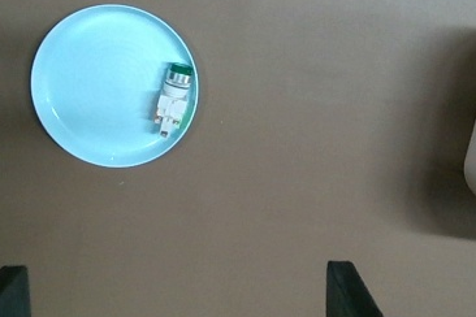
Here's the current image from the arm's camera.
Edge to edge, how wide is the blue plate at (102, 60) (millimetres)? Approx. 186mm
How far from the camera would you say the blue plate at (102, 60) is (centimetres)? Approx. 56.8cm
